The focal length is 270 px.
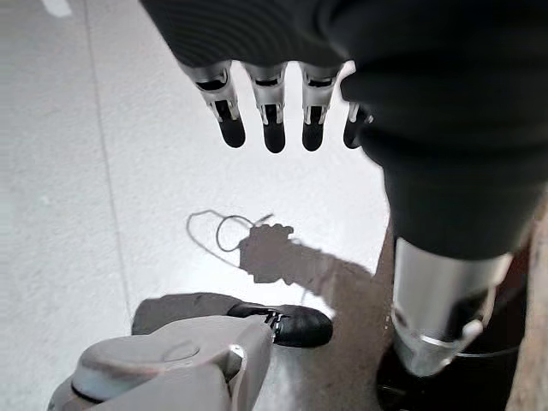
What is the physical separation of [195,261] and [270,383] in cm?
25.2

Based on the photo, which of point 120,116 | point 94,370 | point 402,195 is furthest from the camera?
point 120,116

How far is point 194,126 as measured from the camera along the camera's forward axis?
556mm

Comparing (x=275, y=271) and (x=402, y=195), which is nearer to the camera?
(x=402, y=195)

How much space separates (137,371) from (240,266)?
0.31 metres

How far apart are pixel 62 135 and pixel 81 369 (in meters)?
0.51

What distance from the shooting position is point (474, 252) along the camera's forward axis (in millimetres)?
69

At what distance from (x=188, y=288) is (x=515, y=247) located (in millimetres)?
490

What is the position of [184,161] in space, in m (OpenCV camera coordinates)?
(-0.191, -0.119, 0.538)

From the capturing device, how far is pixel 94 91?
55.3 cm

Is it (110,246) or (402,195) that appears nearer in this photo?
(402,195)

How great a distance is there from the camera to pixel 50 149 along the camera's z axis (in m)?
0.52

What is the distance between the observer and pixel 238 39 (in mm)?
72

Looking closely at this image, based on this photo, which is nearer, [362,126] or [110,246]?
[362,126]

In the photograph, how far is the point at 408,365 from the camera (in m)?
0.11

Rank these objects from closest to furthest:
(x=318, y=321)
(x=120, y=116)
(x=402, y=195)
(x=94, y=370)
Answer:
(x=402, y=195), (x=94, y=370), (x=318, y=321), (x=120, y=116)

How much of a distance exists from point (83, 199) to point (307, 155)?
1.450ft

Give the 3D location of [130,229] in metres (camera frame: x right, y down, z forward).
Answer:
(-0.276, 0.015, 0.498)

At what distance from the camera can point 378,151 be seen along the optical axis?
0.217 feet

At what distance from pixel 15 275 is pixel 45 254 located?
0.06 m

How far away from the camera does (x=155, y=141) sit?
0.54m

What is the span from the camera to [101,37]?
0.58 meters

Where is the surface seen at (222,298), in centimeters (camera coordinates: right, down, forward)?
(-10.5, 14.2, 49.1)
